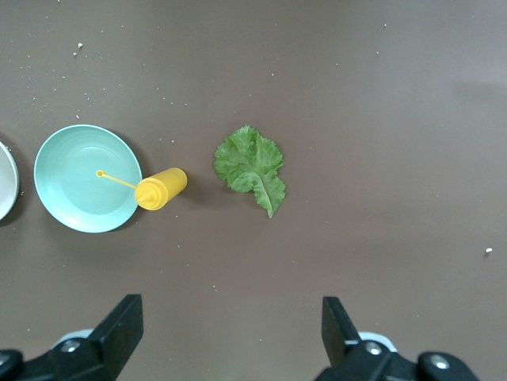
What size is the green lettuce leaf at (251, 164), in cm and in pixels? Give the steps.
True span: about 14.3 cm
Edges: (222, 142), (284, 189)
Apparent span = sqrt((284 - 222)^2 + (189 - 142)^2) = 78 px
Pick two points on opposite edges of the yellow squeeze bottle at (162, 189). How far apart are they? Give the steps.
True span: about 4.2 cm
Edges: (151, 176), (170, 199)
Apparent span = sqrt((170 - 151)^2 + (199 - 176)^2) = 30 px
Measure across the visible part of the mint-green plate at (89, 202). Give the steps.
True span: about 19.5 cm
Edges: (79, 230), (95, 126)
Apparent span = sqrt((95 - 79)^2 + (230 - 126)^2) = 105 px
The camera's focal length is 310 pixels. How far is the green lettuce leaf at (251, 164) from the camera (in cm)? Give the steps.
Distance = focal length * true span / apparent span = 310 * 14.3 / 78 = 56.8 cm
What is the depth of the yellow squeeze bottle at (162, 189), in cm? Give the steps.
Distance = focal length * true span / apparent span = 310 * 4.2 / 30 = 43.4 cm
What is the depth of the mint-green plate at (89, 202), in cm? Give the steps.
Distance = focal length * true span / apparent span = 310 * 19.5 / 105 = 57.6 cm
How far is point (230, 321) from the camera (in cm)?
62.8
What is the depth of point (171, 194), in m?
0.471
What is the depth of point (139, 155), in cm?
56.7
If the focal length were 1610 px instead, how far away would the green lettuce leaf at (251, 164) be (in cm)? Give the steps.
Distance = focal length * true span / apparent span = 1610 * 14.3 / 78 = 295.2 cm
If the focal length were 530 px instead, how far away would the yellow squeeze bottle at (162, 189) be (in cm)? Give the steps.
Distance = focal length * true span / apparent span = 530 * 4.2 / 30 = 74.2 cm
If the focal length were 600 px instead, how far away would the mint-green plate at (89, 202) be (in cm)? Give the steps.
Distance = focal length * true span / apparent span = 600 * 19.5 / 105 = 111.4 cm
